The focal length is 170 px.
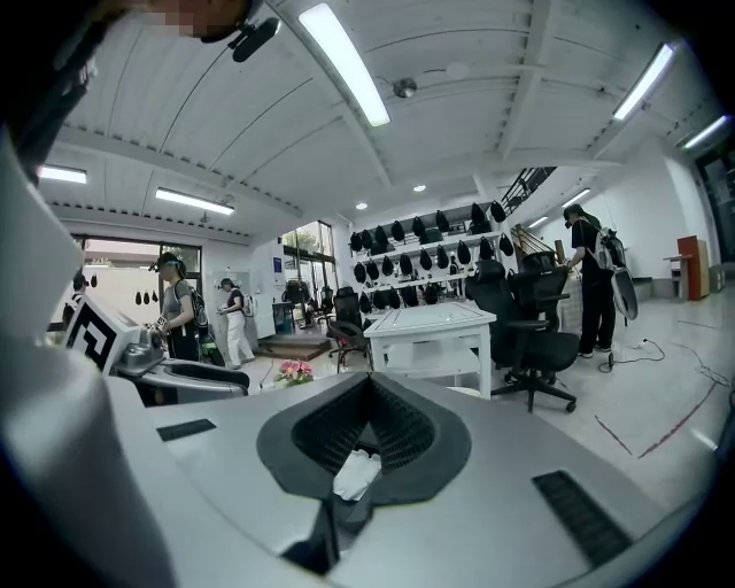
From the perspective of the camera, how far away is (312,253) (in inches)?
204.17

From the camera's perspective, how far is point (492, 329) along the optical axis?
1034mm

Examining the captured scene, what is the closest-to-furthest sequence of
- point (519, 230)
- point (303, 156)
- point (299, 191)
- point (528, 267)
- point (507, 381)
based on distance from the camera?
point (528, 267)
point (507, 381)
point (303, 156)
point (299, 191)
point (519, 230)

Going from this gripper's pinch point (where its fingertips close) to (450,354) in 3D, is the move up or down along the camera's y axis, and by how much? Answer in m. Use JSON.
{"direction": "down", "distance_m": 0.311}

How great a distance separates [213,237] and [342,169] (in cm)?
329.5

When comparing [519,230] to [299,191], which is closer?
[299,191]

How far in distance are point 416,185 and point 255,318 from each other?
14.114ft

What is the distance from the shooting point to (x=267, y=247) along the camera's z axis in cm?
452.3

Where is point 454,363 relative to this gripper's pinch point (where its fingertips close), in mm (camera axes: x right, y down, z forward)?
(423, 318, 653)

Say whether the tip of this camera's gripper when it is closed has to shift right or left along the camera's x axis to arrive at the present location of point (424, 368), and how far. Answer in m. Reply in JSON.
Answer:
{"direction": "right", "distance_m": 0.276}

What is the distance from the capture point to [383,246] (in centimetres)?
229.4

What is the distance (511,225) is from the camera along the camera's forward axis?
4.881m

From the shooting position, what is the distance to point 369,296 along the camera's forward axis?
2.299m

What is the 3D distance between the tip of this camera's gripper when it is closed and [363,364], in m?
2.393

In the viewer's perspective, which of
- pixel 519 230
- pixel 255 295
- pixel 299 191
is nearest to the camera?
pixel 299 191

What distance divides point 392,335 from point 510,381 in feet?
4.492

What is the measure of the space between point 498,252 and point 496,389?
1693 millimetres

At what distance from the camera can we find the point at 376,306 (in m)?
2.254

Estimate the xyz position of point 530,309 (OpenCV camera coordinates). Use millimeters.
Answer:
(1343, 183, 1138)

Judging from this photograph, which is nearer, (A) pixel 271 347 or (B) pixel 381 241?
(B) pixel 381 241

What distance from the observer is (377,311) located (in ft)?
7.685

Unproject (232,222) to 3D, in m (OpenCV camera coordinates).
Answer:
(-2.977, -1.431, 3.095)

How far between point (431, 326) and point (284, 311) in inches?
179.82

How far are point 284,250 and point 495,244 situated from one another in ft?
16.626

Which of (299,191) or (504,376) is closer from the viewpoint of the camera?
(504,376)

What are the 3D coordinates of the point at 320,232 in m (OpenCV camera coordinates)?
(-1.601, -1.844, 5.551)

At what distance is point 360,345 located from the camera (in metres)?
1.941
